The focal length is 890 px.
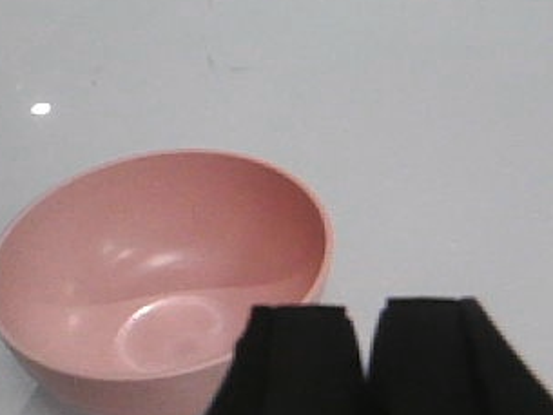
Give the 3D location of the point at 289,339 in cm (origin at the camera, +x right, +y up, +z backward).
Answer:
(0.2, -1.6, -10.8)

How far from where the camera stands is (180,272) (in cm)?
41.6

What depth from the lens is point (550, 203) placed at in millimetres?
463

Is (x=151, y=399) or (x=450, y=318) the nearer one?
(x=450, y=318)

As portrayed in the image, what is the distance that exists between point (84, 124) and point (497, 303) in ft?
0.894

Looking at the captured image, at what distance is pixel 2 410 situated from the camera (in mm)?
380

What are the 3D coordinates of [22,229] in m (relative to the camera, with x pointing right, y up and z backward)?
(-0.104, -0.008, -0.382)

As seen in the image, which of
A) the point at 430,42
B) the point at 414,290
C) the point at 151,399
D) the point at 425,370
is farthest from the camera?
the point at 430,42

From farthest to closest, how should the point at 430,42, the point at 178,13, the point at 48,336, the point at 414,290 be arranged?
the point at 178,13 > the point at 430,42 > the point at 414,290 > the point at 48,336

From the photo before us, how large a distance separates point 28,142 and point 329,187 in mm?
181

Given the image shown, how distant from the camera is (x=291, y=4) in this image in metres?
0.663

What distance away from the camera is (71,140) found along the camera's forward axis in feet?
1.742

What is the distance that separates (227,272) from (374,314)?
7.0 centimetres

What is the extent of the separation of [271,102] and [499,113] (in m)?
0.142

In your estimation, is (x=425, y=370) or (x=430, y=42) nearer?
(x=425, y=370)

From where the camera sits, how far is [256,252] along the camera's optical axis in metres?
0.413

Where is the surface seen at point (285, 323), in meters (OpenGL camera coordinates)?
(0.001, -0.014, -0.112)

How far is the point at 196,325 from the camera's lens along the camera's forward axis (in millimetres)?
400

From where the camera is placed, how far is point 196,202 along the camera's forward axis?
41.8cm

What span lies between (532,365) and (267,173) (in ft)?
0.463

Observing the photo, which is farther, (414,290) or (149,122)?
(149,122)

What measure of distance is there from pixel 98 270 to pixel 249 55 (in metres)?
0.248

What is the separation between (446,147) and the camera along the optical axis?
1.666 feet
